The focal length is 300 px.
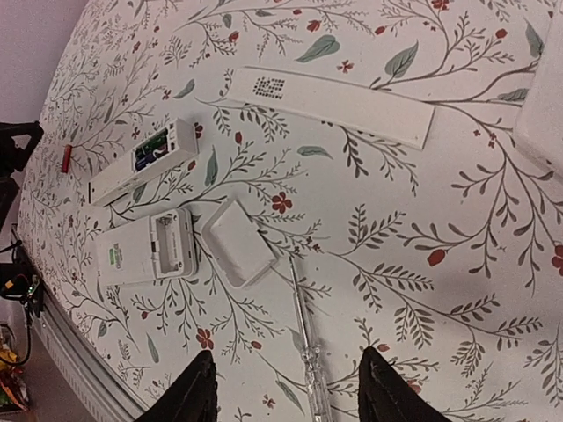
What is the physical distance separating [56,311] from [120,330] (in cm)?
20.5

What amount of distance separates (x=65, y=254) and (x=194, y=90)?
0.991 feet

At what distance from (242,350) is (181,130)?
173 mm

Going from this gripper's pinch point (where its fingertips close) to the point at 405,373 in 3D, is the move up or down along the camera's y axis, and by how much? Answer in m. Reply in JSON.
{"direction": "down", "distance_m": 0.043}

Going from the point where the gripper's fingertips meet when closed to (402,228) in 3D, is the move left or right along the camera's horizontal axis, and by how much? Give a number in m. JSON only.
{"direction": "right", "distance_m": 0.065}

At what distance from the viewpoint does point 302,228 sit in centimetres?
18.7

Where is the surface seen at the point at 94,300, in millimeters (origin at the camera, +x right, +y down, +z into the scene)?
(-223, 108, 297)

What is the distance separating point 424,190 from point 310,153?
7.4 cm

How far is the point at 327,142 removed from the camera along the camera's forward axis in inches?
7.27

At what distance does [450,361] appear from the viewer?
136 mm

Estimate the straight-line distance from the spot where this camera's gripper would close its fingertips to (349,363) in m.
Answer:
0.09

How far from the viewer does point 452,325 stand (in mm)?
139

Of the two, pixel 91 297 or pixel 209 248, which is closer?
pixel 209 248

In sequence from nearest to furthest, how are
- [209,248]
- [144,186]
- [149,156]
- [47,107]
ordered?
[209,248], [149,156], [144,186], [47,107]

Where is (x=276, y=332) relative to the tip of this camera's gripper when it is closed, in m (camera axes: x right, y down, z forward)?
(-0.006, 0.029, 0.094)

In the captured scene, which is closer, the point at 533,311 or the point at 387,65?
the point at 533,311

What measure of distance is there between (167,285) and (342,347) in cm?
15.4

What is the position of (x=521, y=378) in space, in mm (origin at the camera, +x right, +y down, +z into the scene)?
(135, 96, 114)

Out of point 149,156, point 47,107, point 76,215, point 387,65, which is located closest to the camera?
point 387,65

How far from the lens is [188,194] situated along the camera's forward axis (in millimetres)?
235

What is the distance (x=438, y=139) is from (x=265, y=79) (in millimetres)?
127

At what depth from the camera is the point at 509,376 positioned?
0.386ft

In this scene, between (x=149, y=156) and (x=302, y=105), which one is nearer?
(x=302, y=105)

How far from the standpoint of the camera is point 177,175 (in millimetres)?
244

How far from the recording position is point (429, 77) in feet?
0.52

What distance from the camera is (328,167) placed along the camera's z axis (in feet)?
0.60

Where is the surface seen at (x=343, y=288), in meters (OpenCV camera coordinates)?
(0.036, 0.047, 0.171)
